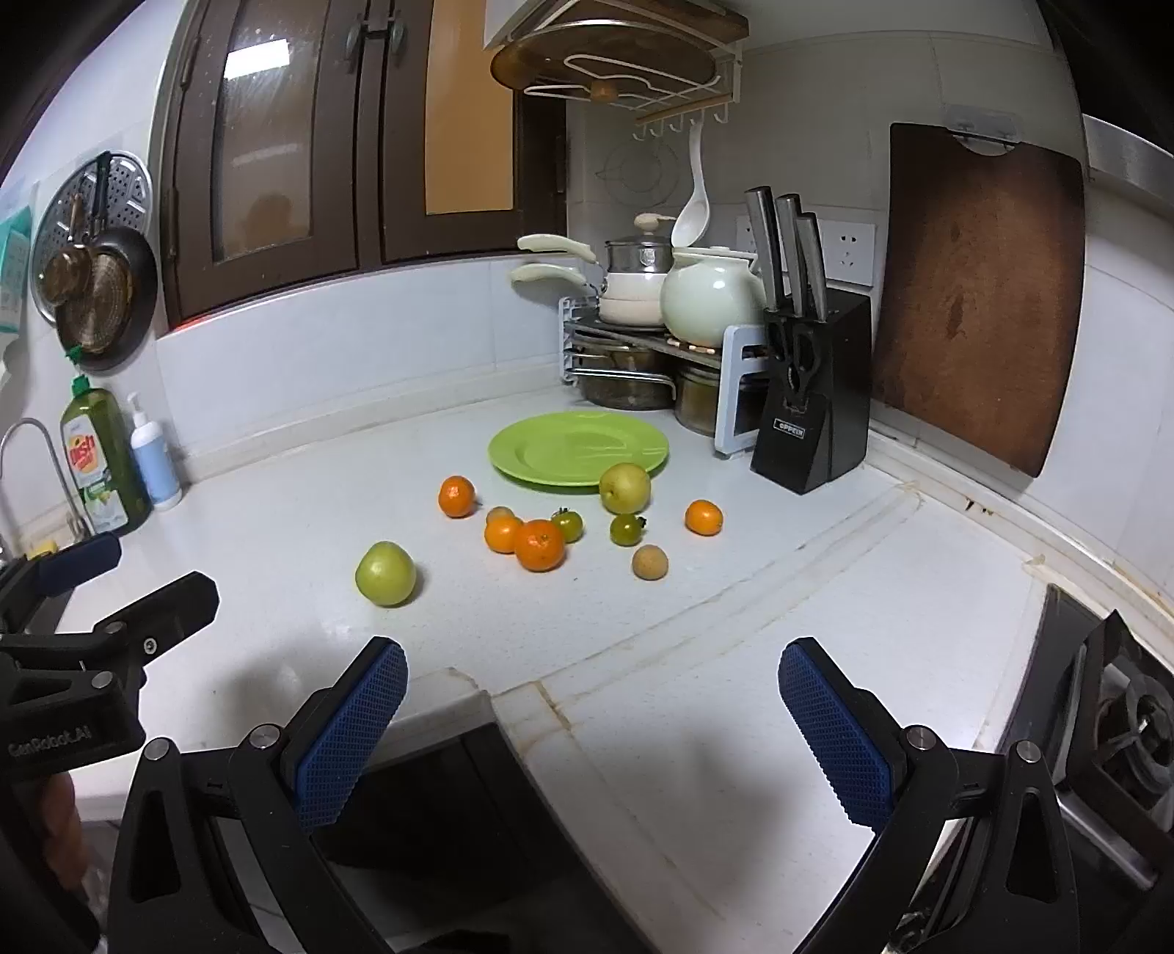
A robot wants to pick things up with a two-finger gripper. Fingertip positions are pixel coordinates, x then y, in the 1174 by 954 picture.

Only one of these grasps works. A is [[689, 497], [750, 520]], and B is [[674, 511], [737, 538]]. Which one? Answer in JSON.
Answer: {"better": "B", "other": "misses"}

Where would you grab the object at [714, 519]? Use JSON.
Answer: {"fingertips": [[677, 519], [729, 534]]}

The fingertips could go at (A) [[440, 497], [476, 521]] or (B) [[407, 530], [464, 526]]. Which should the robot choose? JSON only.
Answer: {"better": "A", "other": "misses"}

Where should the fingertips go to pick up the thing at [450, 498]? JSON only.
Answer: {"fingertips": [[426, 508], [492, 505]]}

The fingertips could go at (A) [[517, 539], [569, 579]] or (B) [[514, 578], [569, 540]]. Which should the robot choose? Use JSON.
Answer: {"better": "B", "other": "blocked"}

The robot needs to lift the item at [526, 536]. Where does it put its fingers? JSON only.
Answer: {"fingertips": [[500, 569], [578, 545]]}

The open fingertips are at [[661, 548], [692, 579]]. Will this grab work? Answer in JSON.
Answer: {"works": false, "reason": "misses"}

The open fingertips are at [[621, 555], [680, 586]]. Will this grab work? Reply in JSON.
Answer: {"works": true}

